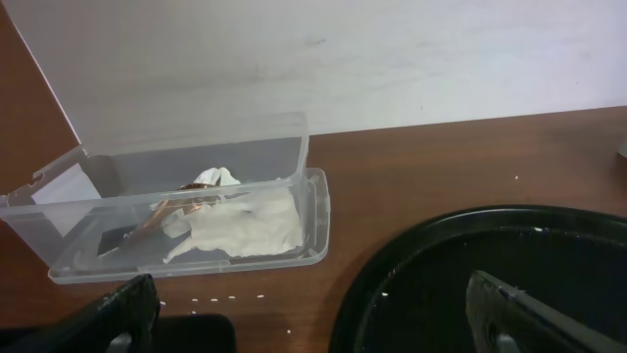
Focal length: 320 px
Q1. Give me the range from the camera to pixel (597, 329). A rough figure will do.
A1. ~24 centimeters

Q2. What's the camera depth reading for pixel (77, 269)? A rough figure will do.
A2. ~36 centimeters

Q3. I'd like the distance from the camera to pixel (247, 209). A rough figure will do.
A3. ~34 centimeters

